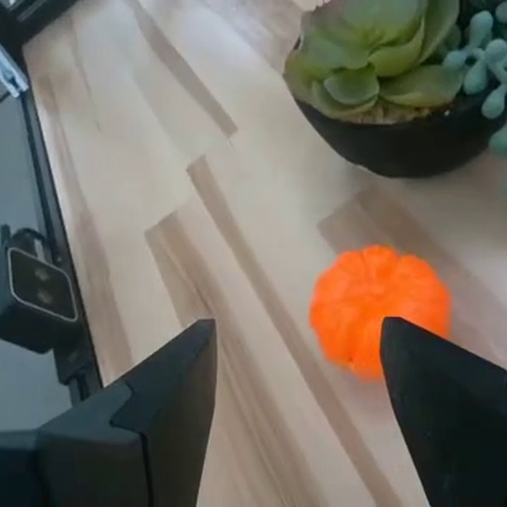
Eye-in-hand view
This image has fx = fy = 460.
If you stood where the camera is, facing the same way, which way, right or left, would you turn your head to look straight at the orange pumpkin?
Right.

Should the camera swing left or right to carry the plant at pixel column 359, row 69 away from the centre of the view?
Left.

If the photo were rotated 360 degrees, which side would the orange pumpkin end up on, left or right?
Right.

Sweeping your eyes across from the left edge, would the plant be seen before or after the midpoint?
After.

